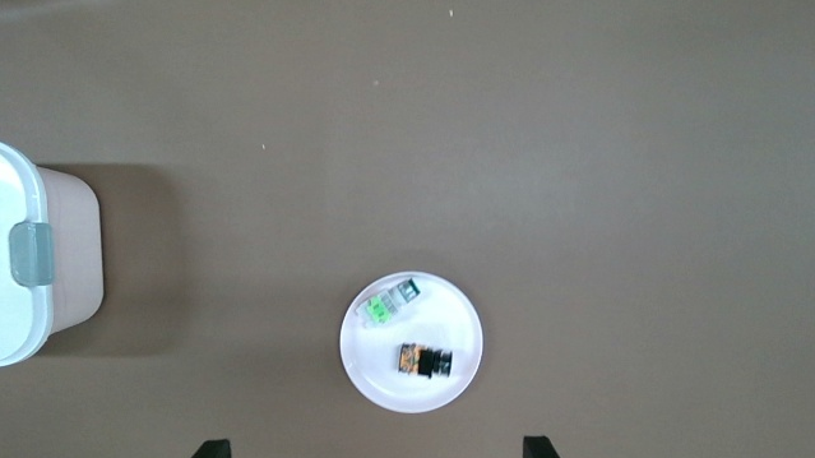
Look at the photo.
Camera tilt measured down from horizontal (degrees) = 88
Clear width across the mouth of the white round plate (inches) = 7
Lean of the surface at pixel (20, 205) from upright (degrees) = 86
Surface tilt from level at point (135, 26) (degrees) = 0
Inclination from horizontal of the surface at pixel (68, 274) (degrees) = 79
